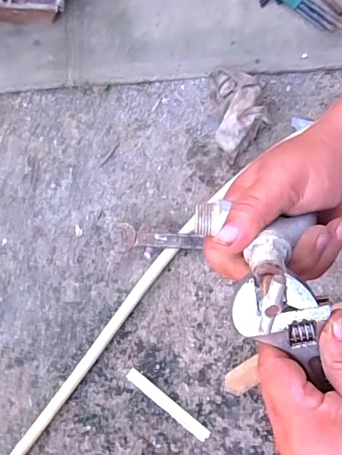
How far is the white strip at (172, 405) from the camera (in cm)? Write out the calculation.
Edge pixels: (127, 371), (208, 439)
True size ~ 18.6 cm
Size in the image = sqrt((208 - 127)**2 + (439 - 371)**2) = 106 px
Focal length ~ 420 px
Distance = focal length * true size / size in the image = 420 * 18.6 / 106 = 73.7 cm
